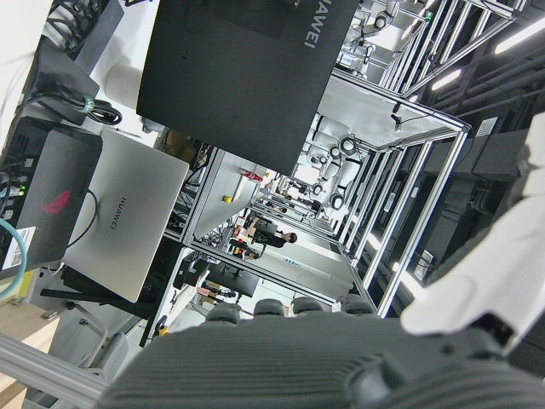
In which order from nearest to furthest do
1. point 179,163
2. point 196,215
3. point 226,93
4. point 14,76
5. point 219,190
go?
point 14,76 < point 226,93 < point 179,163 < point 196,215 < point 219,190

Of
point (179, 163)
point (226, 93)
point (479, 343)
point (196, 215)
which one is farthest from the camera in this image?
point (196, 215)

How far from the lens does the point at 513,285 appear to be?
9.1cm

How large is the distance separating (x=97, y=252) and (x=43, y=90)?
1.263ft

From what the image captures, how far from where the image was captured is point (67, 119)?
69.7cm

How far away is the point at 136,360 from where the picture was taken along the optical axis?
9.9 centimetres

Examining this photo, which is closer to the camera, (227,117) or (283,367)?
(283,367)

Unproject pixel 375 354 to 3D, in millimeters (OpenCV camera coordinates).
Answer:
(24, 36, 96)

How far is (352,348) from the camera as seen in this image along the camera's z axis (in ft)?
0.326

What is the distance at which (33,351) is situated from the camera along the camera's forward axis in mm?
511

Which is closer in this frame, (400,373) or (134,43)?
(400,373)

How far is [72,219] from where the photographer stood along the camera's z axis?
2.558 ft

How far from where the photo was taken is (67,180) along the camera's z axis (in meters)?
0.709

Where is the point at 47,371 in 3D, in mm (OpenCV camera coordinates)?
(-283, 205, 491)

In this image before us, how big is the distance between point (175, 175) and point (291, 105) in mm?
290

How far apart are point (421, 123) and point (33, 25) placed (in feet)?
7.197

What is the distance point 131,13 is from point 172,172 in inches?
13.05

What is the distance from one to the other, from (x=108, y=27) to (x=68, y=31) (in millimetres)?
83

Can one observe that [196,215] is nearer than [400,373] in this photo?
No

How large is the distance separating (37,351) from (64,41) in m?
0.472

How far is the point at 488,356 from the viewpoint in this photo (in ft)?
0.274

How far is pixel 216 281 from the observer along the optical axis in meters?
2.514

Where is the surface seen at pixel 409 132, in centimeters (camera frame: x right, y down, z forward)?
(94.4, -52.0, 275.8)
